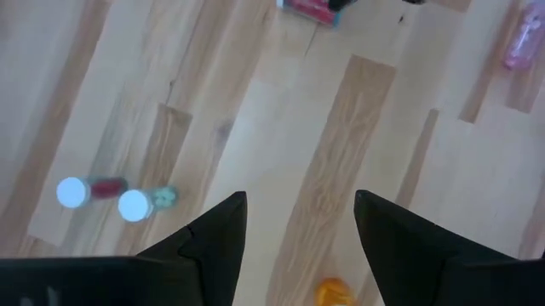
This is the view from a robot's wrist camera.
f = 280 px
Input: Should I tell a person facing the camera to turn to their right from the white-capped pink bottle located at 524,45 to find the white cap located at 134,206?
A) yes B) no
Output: A
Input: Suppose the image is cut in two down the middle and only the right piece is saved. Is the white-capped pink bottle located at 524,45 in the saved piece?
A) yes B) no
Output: A
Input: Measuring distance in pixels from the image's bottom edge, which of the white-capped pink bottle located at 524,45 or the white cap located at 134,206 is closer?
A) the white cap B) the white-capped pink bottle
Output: A
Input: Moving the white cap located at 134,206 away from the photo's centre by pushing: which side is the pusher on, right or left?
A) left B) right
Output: B
